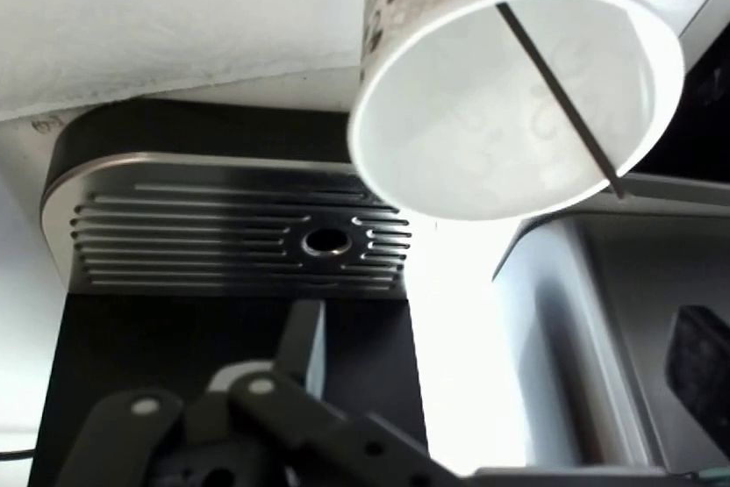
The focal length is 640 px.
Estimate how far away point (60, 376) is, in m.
0.333
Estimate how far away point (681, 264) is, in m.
0.406
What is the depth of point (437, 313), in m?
0.506
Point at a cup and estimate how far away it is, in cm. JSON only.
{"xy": [468, 151], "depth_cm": 21.9}
